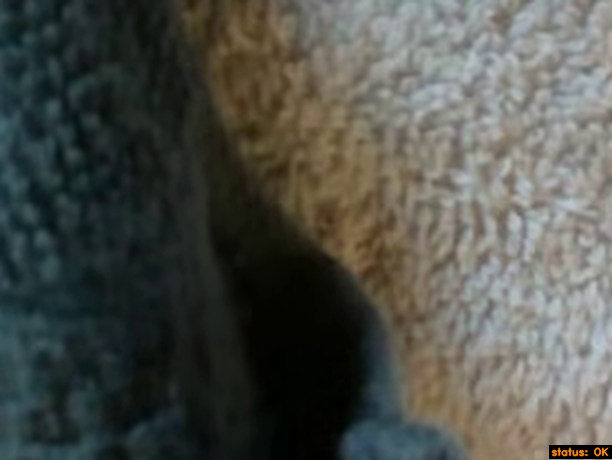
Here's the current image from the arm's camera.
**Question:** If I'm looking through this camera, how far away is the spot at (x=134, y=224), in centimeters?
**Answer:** 13.3 centimeters.

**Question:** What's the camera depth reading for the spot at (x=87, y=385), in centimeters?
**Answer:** 13.3 centimeters.

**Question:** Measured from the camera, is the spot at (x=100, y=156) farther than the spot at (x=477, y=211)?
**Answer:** No.

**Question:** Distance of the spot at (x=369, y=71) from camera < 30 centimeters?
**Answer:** Yes.

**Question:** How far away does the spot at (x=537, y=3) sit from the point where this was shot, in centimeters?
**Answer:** 14.1 centimeters.

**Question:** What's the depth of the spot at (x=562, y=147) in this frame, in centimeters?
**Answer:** 14.4 centimeters.

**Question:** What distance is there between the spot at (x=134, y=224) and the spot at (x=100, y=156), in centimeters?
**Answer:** 0.8 centimeters.

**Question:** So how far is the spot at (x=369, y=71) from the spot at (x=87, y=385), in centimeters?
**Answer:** 4.4 centimeters.

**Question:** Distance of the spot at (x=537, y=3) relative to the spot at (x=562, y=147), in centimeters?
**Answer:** 1.6 centimeters.

